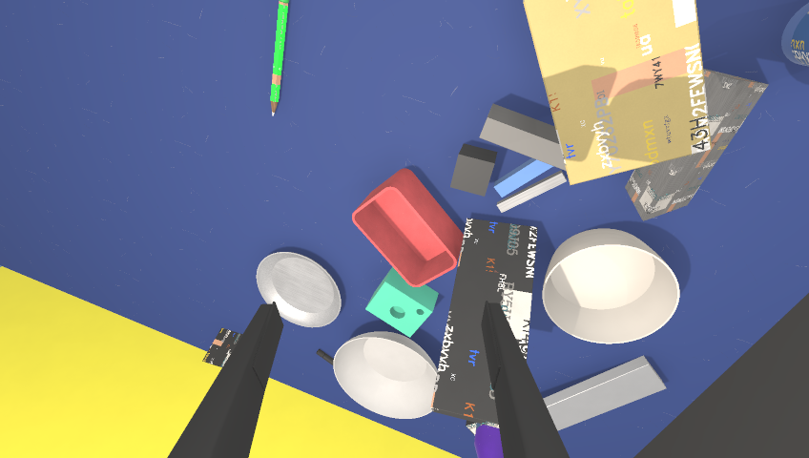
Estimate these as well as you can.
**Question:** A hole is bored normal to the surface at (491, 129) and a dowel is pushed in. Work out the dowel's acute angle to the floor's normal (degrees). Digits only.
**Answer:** 0

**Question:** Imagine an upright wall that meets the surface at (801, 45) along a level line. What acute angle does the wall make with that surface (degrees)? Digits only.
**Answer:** 0

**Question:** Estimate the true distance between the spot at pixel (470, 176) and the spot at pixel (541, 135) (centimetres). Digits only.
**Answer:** 8

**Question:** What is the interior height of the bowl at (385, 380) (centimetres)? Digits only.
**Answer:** 4

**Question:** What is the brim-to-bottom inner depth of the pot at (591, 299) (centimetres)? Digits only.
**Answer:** 5

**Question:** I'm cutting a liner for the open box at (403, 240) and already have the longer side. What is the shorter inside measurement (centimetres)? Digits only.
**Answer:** 7

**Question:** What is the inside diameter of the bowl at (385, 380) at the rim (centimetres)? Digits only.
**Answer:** 17

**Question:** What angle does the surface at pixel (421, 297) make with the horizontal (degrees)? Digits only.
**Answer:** 90

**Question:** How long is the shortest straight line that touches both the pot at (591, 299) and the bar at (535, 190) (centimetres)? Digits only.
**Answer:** 6

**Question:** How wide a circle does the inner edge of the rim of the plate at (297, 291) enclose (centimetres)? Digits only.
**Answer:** 14

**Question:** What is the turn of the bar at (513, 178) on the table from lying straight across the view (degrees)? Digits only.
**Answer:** 41

